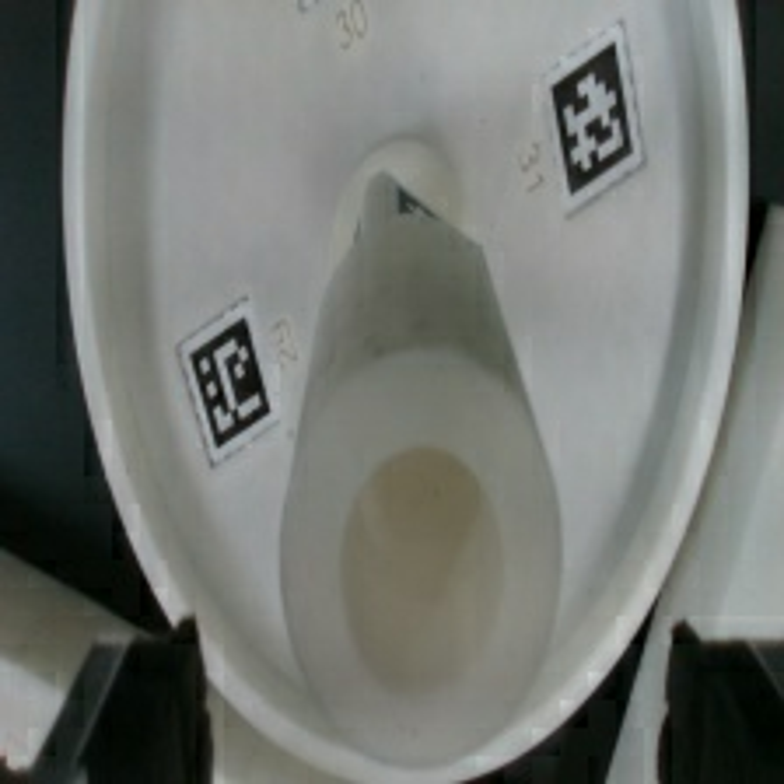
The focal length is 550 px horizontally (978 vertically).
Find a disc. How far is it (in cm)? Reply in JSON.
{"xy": [211, 141], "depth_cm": 17.0}
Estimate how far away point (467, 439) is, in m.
0.078
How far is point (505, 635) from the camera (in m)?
0.086
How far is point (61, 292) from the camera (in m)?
0.180
